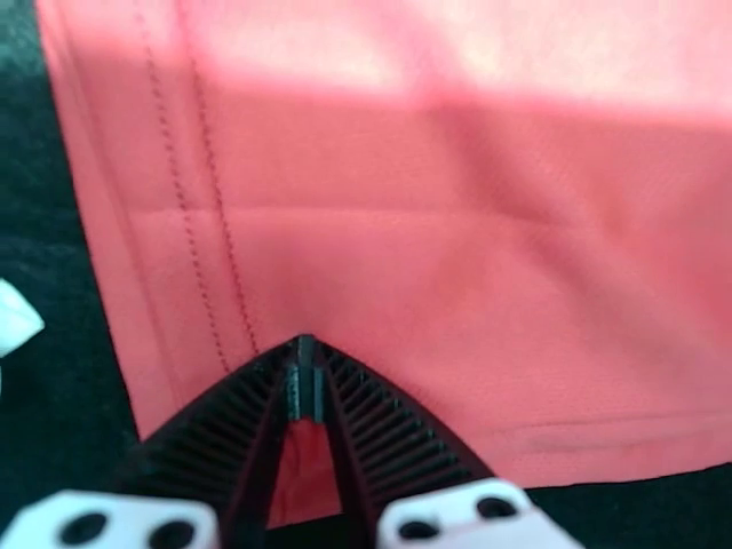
the spot at pixel <690, 267> to the spot at pixel <273, 22> depth separation - 2.9 cm.
the spot at pixel <205, 329> z-depth - 12.1 cm.
estimated 3D distance, the spot at pixel <273, 22> to the spot at pixel <695, 138> - 10.1 cm.
depth of the spot at pixel <502, 458> - 14.2 cm.
closer one (the spot at pixel <730, 261>, the spot at pixel <587, 38>) - The spot at pixel <587, 38>.
depth at the spot at pixel <695, 138> - 12.3 cm.
line length the spot at pixel <730, 261> to the spot at pixel <205, 329> - 13.5 cm.
